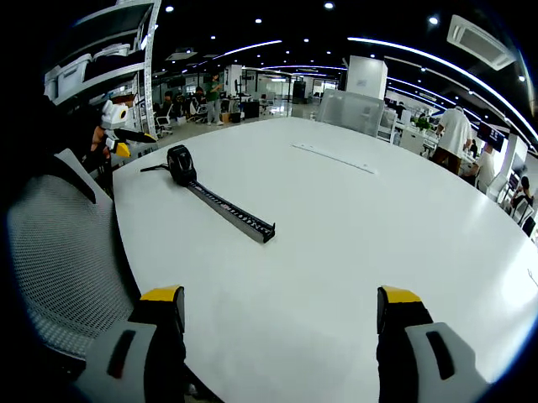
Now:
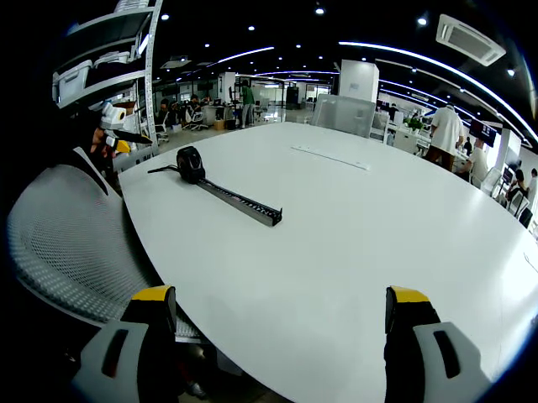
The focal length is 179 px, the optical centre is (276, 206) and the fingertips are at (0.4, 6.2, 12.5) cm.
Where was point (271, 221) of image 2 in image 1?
[262, 237]
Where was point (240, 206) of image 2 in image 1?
[230, 217]
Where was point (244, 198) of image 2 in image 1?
[234, 207]
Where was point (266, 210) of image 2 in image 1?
[257, 223]
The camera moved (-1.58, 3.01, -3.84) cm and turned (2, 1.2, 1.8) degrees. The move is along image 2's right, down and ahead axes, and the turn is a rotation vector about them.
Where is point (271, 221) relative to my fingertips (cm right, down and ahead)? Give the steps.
Same point in image 1: (262, 237)
Lens distortion: small
Corrected for the turn = (262, 237) rotated by (-2, -1.2, -1.8) degrees = (259, 244)
Disparity in y = 244 − 221 = 23 px
Pixels from centre = 244 − 206 = 38 px
Depth = (focal length × move down − pixels from centre × move ahead) / disparity = (179 × 3.01 − 38 × (-3.84)) / 23 = (538.79 − (-145.92)) / 23 = 684.71 / 23 = 29.8 cm
Right of the camera = (x − centre x) × depth / focal length = (271 − 276) × 29.8 / 179 = -0.8 cm
Down from the camera = (y − centre y) × depth / focal length = (221 − 206) × 29.8 / 179 = 2.5 cm
From the fingertips = (right, down, depth) − fingertips = (-0.8, 2.5, 29.8) − (0.4, 6.2, 12.5) = (-1.2, -3.7, 17.3) cm
Between the fingers? no
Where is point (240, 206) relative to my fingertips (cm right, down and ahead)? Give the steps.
Same point in image 1: (230, 217)
Lens distortion: small
Corrected for the turn = (230, 217) rotated by (-2, -1.2, -1.8) degrees = (226, 225)
Disparity in y = 225 − 206 = 19 px
Pixels from centre = 225 − 206 = 19 px
Depth = (focal length × move down − pixels from centre × move ahead) / disparity = (179 × 3.01 − 19 × (-3.84)) / 19 = (538.79 − (-72.96)) / 19 = 611.75 / 19 = 32.2 cm
Right of the camera = (x − centre x) × depth / focal length = (240 − 276) × 32.2 / 179 = -6.5 cm
Down from the camera = (y − centre y) × depth / focal length = (206 − 206) × 32.2 / 179 = 0.0 cm
From the fingertips = (right, down, depth) − fingertips = (-6.5, 0.0, 32.2) − (0.4, 6.2, 12.5) = (-6.9, -6.2, 19.7) cm
Between the fingers? no
